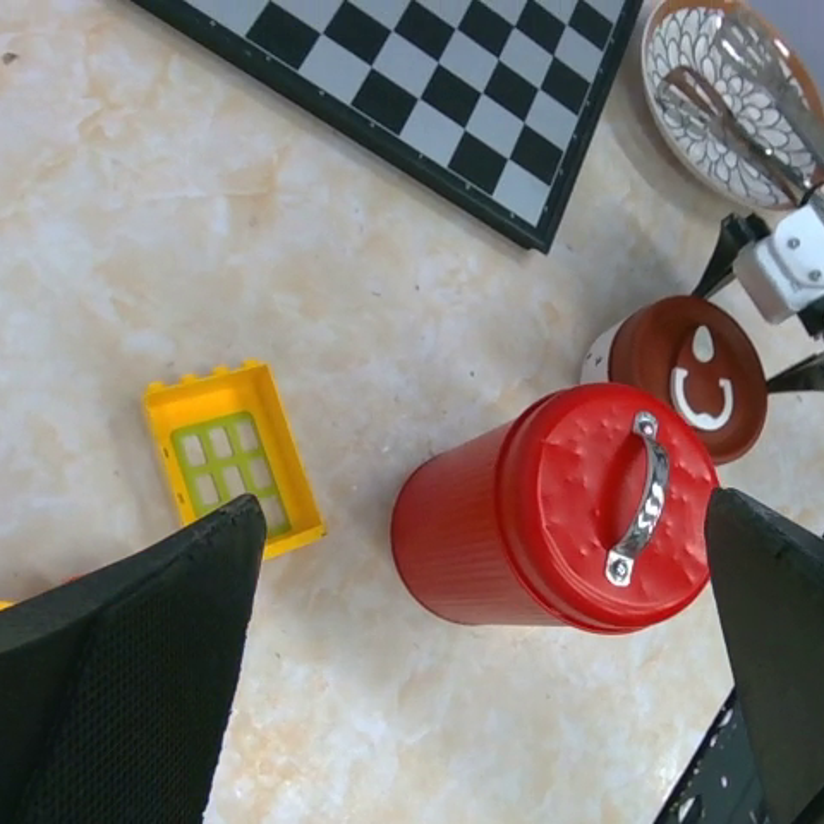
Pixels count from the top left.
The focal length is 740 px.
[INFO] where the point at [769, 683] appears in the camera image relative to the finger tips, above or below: below
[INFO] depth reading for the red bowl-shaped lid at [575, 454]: 30.7 cm
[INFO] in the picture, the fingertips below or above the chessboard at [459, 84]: below
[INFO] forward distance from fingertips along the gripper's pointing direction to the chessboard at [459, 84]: 41.3 cm
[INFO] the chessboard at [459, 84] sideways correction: left: 2.1 cm
